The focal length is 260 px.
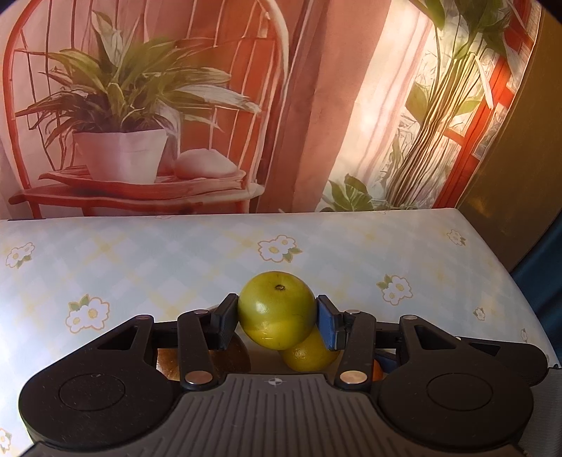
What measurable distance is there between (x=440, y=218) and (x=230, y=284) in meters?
0.370

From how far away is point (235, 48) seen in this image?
239 mm

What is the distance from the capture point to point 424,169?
44.7 cm

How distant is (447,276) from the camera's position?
11.42 inches

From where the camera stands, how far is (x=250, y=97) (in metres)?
0.292

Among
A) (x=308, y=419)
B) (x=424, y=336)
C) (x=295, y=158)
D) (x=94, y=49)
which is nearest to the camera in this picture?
(x=308, y=419)

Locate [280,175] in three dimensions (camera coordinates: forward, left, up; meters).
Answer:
(0.403, -0.008, 0.097)

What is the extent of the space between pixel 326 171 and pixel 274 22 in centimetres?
25.3

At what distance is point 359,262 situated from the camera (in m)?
0.283

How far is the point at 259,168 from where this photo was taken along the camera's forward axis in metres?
0.378

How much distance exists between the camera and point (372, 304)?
0.244 m

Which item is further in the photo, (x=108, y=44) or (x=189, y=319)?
(x=108, y=44)

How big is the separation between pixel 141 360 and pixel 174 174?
12.60 inches

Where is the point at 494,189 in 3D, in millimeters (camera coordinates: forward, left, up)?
(469, -538, 119)

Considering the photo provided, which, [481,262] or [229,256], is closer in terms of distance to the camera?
[229,256]

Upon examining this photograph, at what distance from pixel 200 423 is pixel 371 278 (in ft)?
0.836

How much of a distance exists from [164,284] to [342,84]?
0.326 meters

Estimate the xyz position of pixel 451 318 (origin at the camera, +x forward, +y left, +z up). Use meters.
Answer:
(0.243, -0.204, -0.093)

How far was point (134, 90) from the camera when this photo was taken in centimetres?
24.2

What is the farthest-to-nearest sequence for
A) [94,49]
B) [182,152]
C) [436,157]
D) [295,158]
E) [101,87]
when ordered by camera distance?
[436,157] → [295,158] → [182,152] → [101,87] → [94,49]

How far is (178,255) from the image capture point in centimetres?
24.6

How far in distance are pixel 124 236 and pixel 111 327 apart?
107 mm
